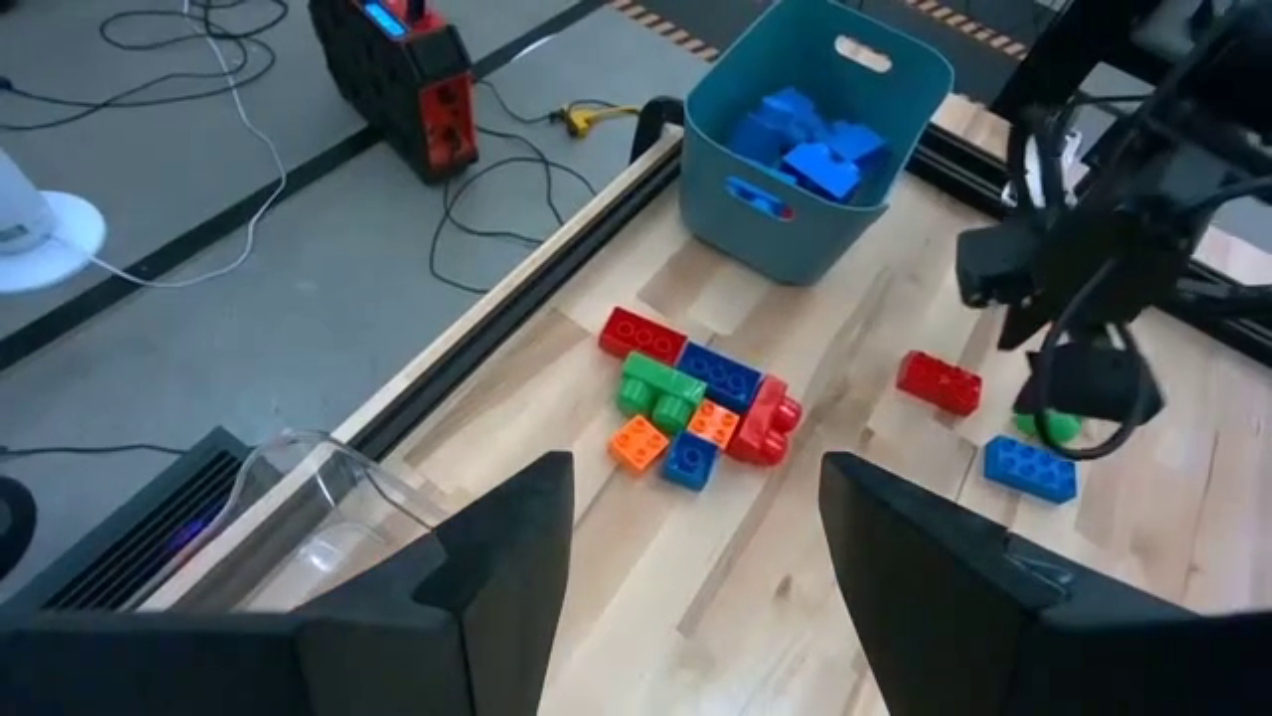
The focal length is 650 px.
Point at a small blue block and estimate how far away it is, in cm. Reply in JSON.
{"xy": [1022, 466], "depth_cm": 49.8}
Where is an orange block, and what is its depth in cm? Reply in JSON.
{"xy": [638, 444], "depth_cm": 46.2}
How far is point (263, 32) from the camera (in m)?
1.928
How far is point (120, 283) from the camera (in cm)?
141.9
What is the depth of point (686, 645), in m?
0.413
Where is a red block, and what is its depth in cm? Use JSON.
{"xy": [935, 380], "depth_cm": 53.2}
